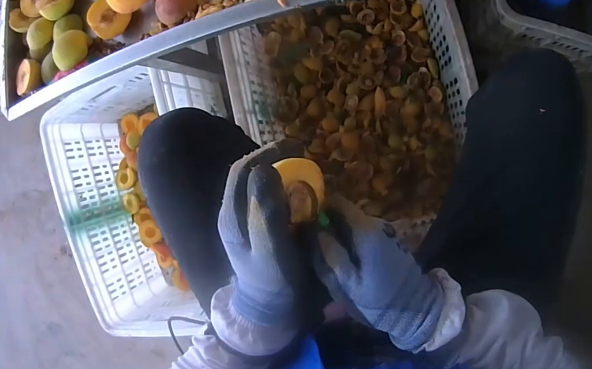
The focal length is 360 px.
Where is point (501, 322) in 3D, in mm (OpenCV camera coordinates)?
(182, 121, 257)

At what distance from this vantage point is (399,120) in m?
0.63

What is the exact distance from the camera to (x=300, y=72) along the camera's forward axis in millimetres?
676

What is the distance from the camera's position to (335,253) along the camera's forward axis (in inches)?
9.77

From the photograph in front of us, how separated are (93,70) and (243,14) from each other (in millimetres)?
216

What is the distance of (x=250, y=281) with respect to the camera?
0.26 metres

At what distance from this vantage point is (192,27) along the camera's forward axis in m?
0.34

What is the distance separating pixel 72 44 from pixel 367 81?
1.660ft

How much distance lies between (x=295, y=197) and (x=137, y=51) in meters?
0.27

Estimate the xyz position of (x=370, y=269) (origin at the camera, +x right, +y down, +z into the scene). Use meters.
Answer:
(0.054, 0.061, 0.246)

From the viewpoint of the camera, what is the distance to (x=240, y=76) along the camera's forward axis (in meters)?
0.54

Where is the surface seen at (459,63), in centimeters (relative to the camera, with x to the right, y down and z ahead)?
(24.4, -17.5, 46.3)

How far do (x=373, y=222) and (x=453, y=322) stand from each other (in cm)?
10.5

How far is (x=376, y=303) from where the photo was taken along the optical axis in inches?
9.71

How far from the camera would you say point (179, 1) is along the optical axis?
37.0 centimetres

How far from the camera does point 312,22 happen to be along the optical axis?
64.4 cm

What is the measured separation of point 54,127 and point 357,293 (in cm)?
77.3
